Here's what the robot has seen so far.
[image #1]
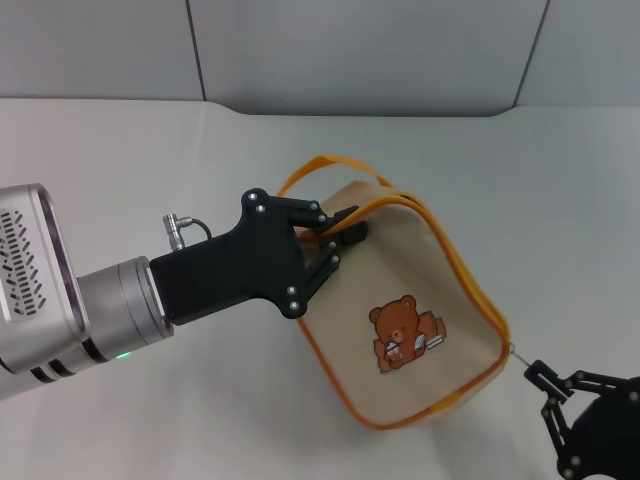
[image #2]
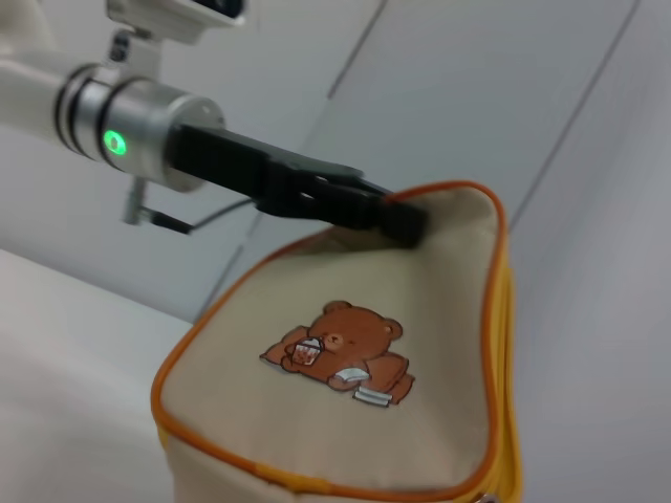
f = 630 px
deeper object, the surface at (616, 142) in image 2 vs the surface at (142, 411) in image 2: The surface at (616, 142) in image 2.
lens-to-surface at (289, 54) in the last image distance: 93.9 centimetres.
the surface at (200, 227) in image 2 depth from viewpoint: 93.9 centimetres.
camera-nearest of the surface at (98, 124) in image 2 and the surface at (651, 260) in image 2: The surface at (98, 124) in image 2.
